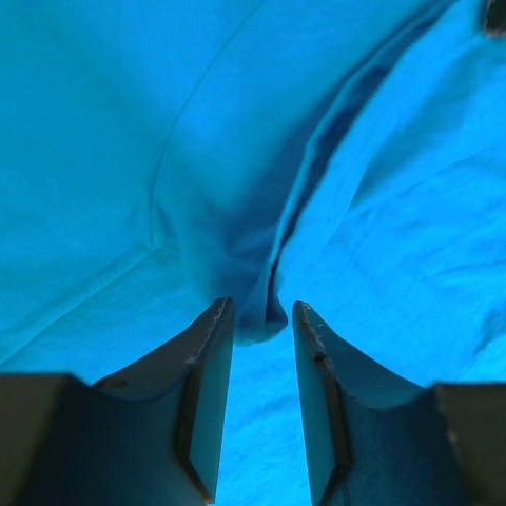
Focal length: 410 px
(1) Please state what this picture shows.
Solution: The picture shows the two dark fingers of a gripper positioned over a folded and creased piece of bright blue fabric.
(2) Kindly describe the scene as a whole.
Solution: Bright blue fabric with visible seams and folds fills nearly the entire view. Two dark gripper fingers extend from the bottom edge towards a raised fold in the material. A small part of a dark object is also visible in the upper right corner.
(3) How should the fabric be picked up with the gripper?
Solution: Pinch the raised fold gently.
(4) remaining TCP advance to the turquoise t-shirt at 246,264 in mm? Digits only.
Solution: 26
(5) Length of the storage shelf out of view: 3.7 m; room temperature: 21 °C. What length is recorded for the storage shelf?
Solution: The recorded length of the storage shelf is 3.7 m.
